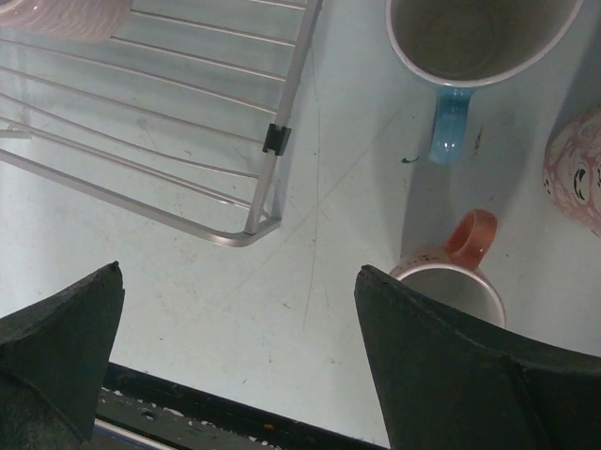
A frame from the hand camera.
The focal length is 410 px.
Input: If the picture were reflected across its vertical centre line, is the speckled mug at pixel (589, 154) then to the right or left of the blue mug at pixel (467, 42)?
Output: Left.
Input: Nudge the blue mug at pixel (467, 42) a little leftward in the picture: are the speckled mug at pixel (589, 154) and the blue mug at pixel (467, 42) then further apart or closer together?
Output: Further apart.
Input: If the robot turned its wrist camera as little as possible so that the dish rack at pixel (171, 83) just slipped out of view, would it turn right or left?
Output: Right.
